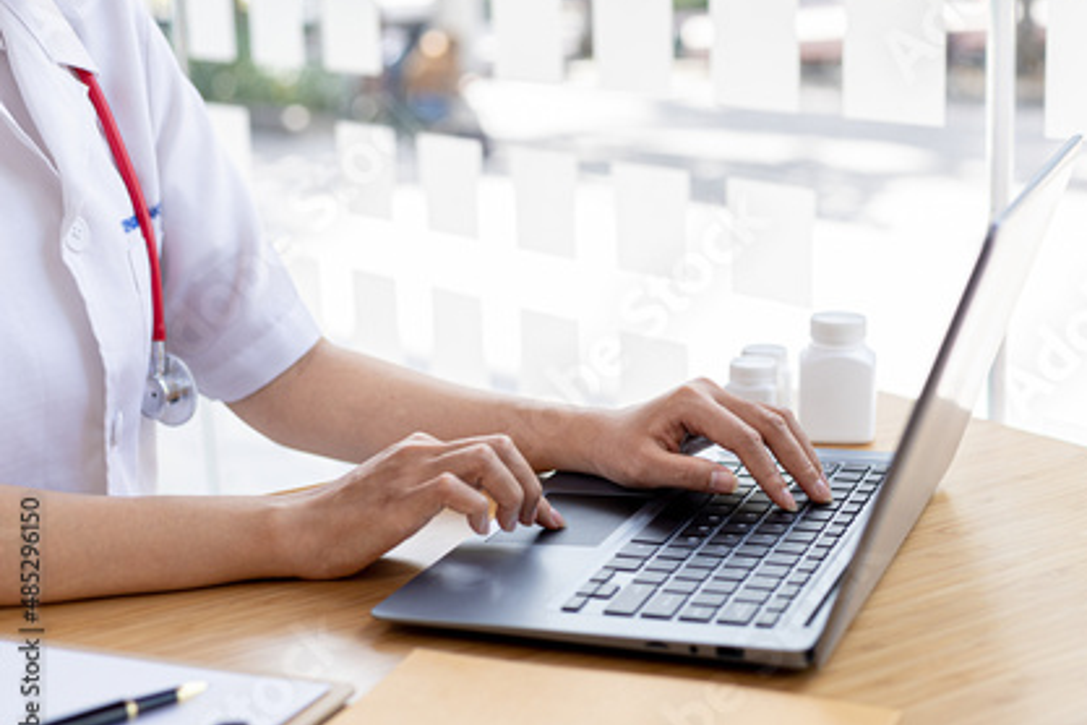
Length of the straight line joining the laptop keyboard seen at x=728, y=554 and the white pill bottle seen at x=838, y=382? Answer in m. 0.26
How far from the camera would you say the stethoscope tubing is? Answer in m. 1.42
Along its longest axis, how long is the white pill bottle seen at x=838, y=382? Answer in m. 0.08
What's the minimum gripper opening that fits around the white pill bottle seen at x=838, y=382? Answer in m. 0.05
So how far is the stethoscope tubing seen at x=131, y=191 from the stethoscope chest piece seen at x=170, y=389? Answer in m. 0.12
